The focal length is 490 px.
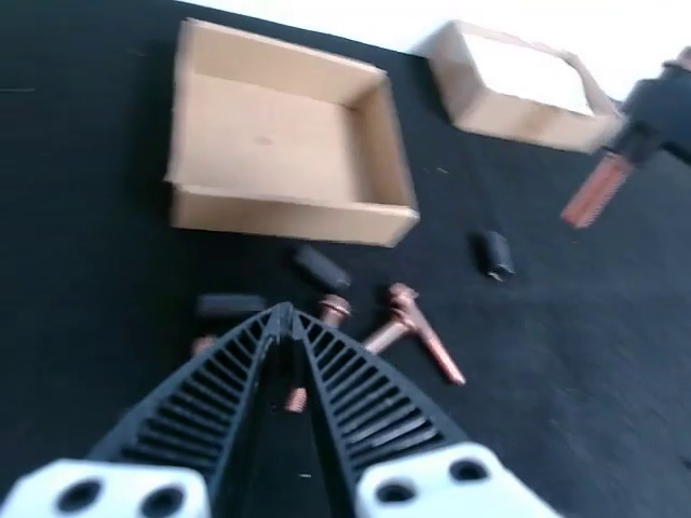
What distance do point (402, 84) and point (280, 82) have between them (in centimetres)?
15.1

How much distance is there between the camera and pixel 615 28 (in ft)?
1.761

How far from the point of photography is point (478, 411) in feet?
1.030

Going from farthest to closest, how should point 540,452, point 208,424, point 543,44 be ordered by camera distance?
point 543,44, point 540,452, point 208,424

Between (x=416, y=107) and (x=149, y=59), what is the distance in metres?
0.243

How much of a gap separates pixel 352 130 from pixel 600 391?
10.86 inches

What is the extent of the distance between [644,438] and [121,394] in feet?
1.137

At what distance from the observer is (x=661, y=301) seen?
445mm

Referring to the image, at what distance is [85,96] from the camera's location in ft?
1.129

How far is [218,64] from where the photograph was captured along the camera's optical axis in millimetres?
377

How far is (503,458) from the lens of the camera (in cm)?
30.1

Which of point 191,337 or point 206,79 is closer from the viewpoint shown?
point 191,337

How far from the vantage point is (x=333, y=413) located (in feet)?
0.300

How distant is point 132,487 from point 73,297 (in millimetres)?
224

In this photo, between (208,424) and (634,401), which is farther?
(634,401)

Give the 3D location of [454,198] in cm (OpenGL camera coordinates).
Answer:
(10.4, 4.6, -42.4)

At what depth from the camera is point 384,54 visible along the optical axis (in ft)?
1.680

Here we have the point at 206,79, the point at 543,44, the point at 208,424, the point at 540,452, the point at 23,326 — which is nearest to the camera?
the point at 208,424

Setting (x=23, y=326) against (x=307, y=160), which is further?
(x=307, y=160)

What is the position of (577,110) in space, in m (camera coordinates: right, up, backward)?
(0.241, 0.139, -0.489)

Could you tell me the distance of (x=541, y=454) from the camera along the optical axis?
31.2cm

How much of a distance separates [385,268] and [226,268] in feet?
0.376

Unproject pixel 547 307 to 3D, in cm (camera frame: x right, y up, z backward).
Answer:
(16.9, -4.4, -38.9)
